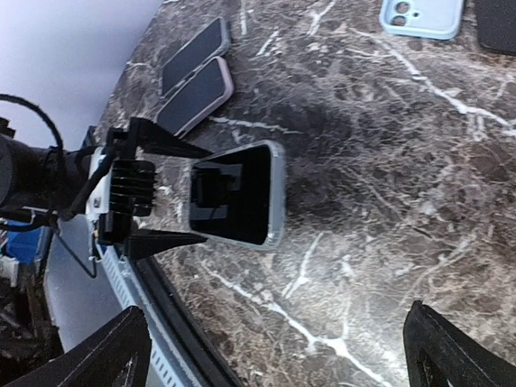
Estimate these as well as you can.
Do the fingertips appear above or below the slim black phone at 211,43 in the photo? below
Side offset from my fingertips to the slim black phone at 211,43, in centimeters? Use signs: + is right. -9.4
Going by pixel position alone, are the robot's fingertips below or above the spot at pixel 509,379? above
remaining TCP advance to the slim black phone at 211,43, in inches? 15.0
